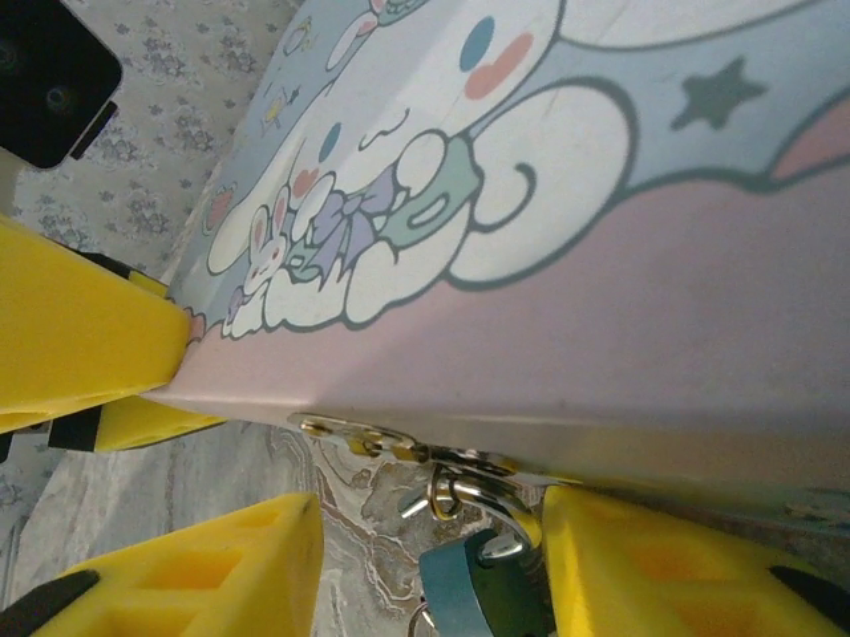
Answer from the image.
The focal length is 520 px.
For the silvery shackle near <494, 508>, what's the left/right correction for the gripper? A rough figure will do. right 0.01 m
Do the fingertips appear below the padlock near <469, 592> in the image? no
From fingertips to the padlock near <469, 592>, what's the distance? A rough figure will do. roughly 0.02 m
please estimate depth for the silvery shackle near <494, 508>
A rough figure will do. roughly 0.08 m
